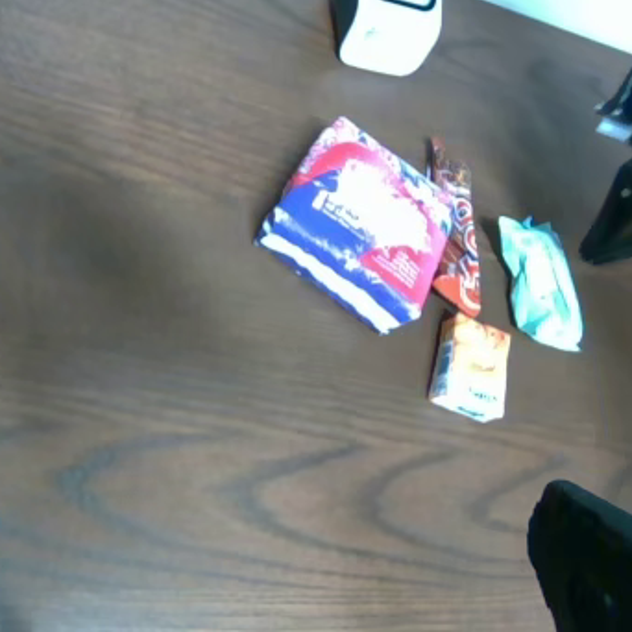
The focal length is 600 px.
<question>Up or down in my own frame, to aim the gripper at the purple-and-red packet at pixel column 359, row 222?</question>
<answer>down</answer>
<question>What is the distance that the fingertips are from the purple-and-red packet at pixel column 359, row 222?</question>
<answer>39.0cm</answer>
